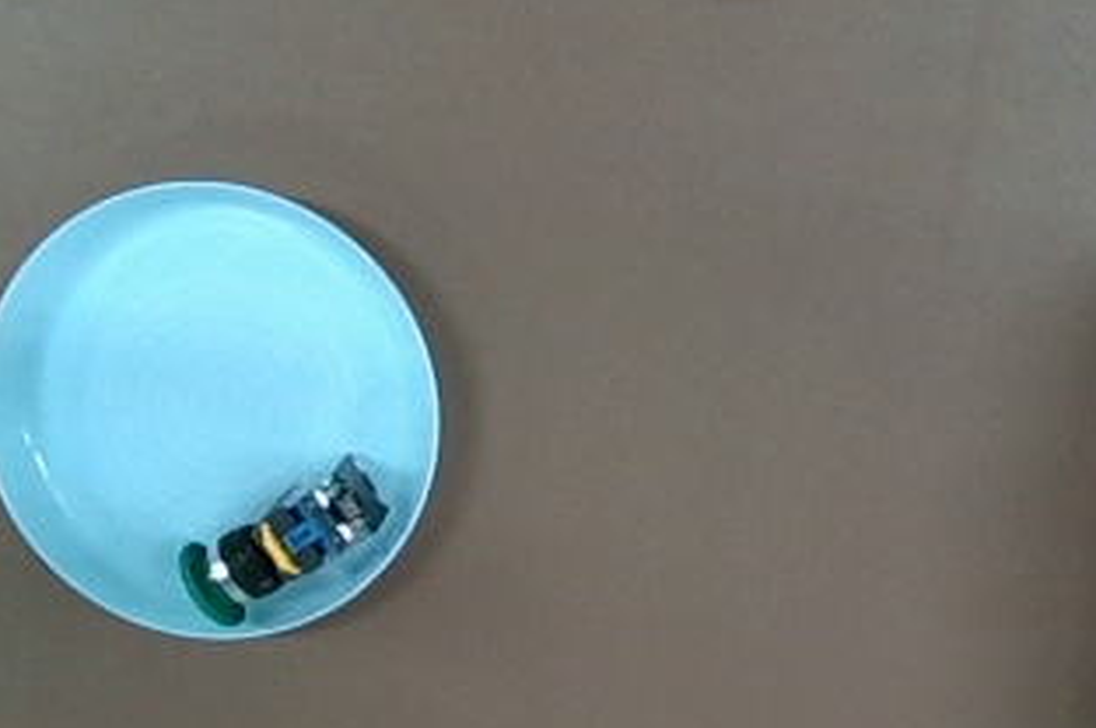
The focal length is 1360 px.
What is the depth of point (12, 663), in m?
0.58
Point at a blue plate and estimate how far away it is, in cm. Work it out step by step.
Location: (201, 344)
Endpoints: (42, 244), (374, 575)
Apparent size = sqrt((374 - 42)**2 + (575 - 244)**2) = 469 px
True size ~ 18.5 cm
Depth = focal length * true size / apparent size = 1360 * 18.5 / 469 = 53.6 cm
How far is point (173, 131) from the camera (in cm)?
53.4
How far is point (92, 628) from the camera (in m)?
0.57
